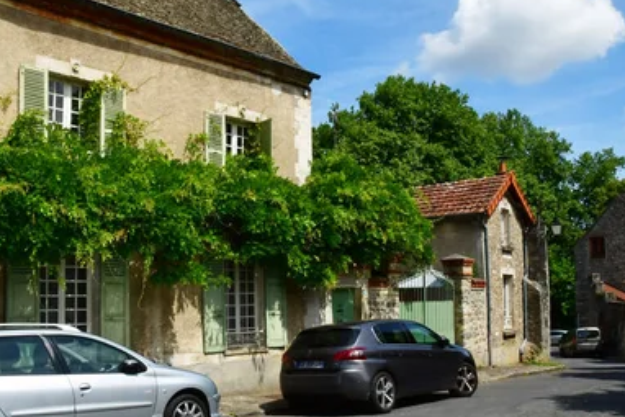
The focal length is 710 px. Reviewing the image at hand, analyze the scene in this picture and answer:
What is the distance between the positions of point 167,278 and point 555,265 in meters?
42.4

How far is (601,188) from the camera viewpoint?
51570mm

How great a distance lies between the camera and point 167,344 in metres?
12.4

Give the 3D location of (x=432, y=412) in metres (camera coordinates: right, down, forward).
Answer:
(1.91, 3.25, 11.16)

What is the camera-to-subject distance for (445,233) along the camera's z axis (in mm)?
21866

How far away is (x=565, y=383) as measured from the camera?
16030 mm

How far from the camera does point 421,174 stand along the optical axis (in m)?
34.4

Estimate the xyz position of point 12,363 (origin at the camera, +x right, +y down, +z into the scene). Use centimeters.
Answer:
(-325, 168, 746)

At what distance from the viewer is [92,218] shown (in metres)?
10.0

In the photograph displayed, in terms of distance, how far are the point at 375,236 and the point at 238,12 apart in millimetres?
6352

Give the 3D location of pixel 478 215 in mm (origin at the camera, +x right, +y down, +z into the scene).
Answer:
(4842, 208, 20979)

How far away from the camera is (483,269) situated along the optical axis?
68.3 feet

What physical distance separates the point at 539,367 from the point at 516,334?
69.9 inches

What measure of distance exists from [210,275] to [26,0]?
5477 mm

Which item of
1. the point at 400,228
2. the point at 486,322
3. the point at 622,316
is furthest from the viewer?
the point at 622,316

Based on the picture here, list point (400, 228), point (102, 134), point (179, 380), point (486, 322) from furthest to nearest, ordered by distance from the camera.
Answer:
point (486, 322), point (400, 228), point (102, 134), point (179, 380)

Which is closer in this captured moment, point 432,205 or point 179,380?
point 179,380

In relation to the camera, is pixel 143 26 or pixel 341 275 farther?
pixel 341 275

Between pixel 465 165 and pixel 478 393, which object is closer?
pixel 478 393

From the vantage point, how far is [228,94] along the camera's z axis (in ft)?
47.4

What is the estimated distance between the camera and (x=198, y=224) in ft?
39.4

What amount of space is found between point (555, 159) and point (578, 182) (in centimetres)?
509

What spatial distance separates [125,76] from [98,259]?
3.35 meters
